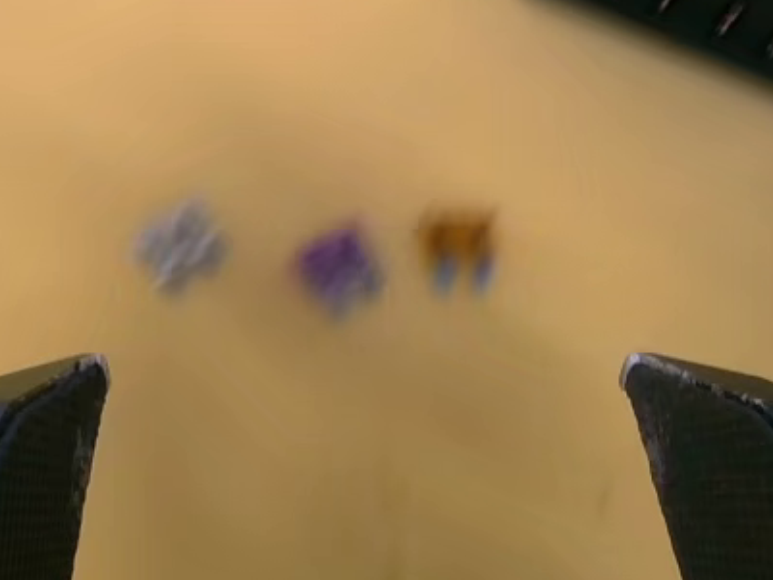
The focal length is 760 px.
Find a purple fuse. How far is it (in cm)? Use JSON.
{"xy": [340, 272], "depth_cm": 19.5}
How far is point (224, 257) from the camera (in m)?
0.196
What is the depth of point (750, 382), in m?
0.085
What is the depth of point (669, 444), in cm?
9.0
